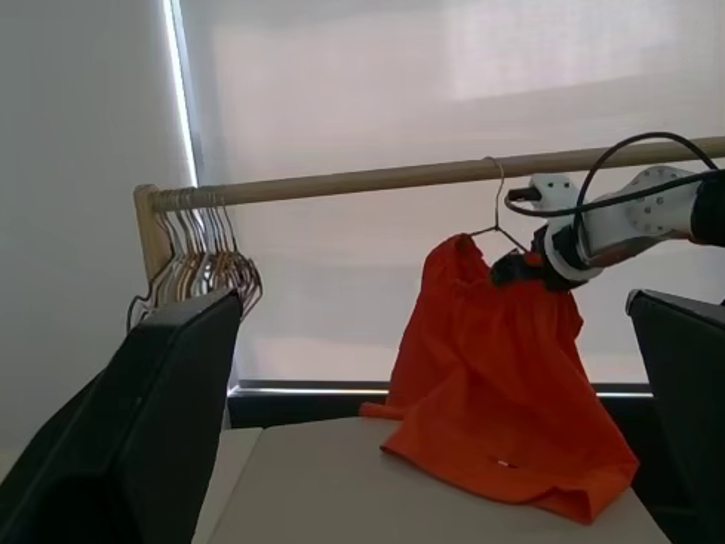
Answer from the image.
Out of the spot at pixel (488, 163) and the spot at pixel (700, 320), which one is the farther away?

The spot at pixel (488, 163) lies farther out.

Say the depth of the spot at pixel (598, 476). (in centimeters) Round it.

The camera is 54cm from the spot at pixel (598, 476).

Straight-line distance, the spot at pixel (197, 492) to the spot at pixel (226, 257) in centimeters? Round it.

Looks like 75cm.

